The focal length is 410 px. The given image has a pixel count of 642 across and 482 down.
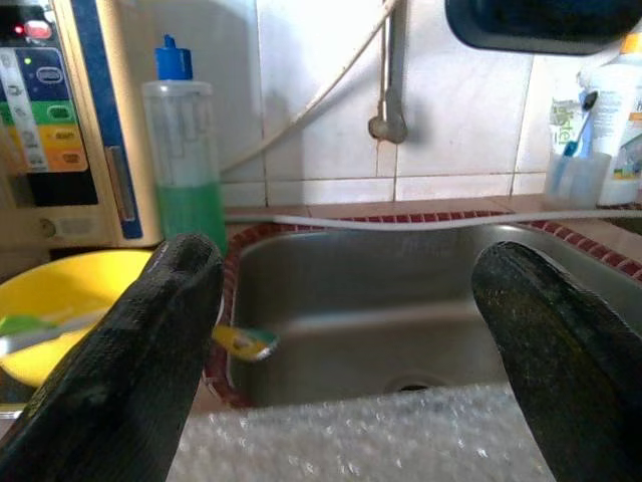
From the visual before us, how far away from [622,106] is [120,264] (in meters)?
0.645

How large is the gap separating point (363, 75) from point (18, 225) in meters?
0.433

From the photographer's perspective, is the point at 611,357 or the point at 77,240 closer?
the point at 611,357

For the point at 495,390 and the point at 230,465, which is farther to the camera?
the point at 495,390

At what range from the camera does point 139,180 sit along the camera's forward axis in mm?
373

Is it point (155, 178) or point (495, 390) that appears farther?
point (155, 178)

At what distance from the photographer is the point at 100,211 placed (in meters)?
0.377

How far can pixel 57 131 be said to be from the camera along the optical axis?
0.346 m

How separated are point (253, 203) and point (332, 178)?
0.121 m

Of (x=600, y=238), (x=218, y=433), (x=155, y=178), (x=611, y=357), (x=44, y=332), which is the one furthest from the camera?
(x=600, y=238)

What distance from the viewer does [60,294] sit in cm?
27.7

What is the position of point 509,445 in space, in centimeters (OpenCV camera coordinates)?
(8.7, 9.5, 18.6)

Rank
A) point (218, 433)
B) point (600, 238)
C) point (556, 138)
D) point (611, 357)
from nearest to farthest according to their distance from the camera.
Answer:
point (611, 357) < point (218, 433) < point (600, 238) < point (556, 138)

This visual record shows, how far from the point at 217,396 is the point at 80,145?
0.259m

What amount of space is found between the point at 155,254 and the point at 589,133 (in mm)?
590

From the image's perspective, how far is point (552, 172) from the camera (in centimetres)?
55.4

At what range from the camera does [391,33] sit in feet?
1.670

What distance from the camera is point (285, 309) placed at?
52.9 cm

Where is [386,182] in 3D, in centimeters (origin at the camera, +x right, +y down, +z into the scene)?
(9.5, -8.9, 60.6)

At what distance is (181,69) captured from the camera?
0.352 metres

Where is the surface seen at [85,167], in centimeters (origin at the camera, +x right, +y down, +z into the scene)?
(-21.4, -6.7, 36.0)

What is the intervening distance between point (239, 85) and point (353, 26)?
0.168 m

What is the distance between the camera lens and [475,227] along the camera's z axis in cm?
54.5
